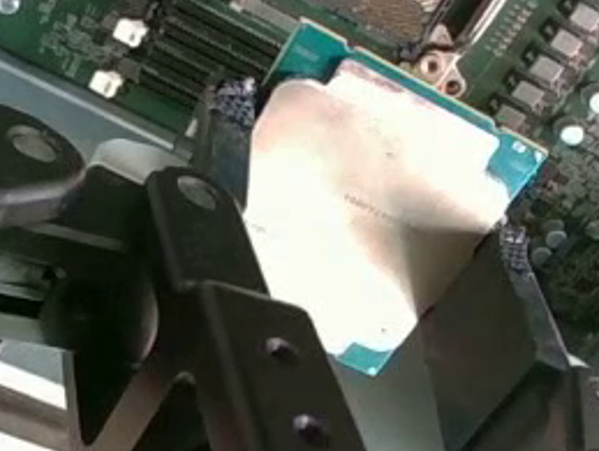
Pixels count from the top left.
How far is pixel (181, 188) from where the picture was taken?
About 4.4 inches.
Between pixel (412, 380) and pixel (75, 271), which is further from where the shot was taken?
Pixel (412, 380).
Checking: how far is pixel (493, 357) from my camera right now?
About 5.4 inches.
In this picture, how far from the camera is pixel (574, 246)?
About 14.0 inches.
